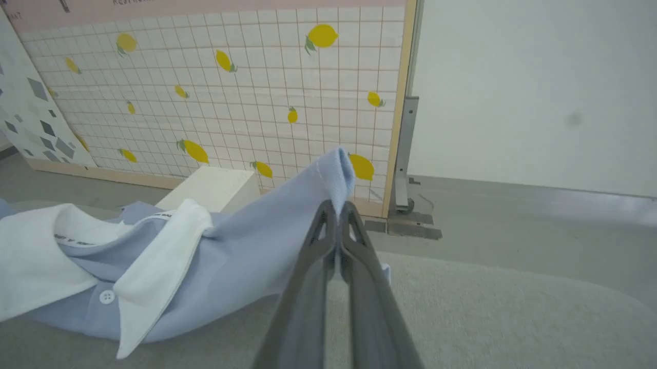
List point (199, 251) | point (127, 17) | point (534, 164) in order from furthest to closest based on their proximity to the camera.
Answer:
point (534, 164) → point (127, 17) → point (199, 251)

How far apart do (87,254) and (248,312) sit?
154mm

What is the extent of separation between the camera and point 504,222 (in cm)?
85.4

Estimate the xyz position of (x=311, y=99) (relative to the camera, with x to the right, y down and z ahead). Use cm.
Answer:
(-4.6, -23.1, 70.0)

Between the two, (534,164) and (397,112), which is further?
(534,164)

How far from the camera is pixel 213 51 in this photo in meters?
0.684

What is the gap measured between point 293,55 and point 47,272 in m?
0.618

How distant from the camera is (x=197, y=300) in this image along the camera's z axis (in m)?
0.187

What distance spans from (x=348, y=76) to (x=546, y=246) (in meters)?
0.790

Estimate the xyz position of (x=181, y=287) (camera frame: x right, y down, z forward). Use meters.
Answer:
(-0.116, 0.083, 0.197)

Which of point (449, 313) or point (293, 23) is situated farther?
point (293, 23)

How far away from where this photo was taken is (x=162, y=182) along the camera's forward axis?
3.502ft

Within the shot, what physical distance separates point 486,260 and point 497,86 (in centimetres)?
51.2

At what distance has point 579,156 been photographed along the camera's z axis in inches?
31.15

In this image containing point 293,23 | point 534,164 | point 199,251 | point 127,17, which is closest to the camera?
point 199,251

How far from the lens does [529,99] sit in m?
0.735

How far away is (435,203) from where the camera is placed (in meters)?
0.949

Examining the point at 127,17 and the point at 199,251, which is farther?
the point at 127,17

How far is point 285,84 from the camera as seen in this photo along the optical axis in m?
0.693

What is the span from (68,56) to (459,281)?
4.129 ft

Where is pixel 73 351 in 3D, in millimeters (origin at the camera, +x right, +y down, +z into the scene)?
(-243, 161, 224)

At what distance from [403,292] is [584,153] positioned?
0.922 meters

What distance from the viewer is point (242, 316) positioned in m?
0.253
